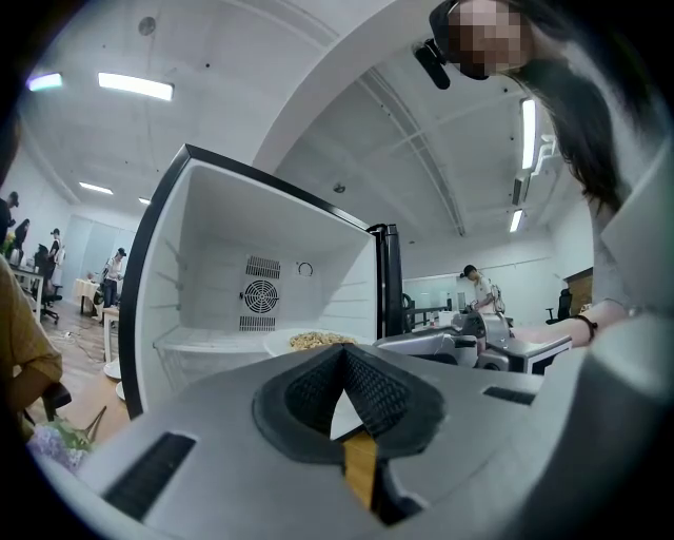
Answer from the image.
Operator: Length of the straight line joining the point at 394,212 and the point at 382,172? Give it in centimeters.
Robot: 130.4 cm
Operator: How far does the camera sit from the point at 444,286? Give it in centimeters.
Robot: 499.8 cm
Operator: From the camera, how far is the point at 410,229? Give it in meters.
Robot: 4.456 m
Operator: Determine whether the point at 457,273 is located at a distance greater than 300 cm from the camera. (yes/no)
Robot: Yes
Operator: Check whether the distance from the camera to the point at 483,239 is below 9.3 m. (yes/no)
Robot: Yes
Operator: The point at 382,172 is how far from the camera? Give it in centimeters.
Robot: 267.3 cm
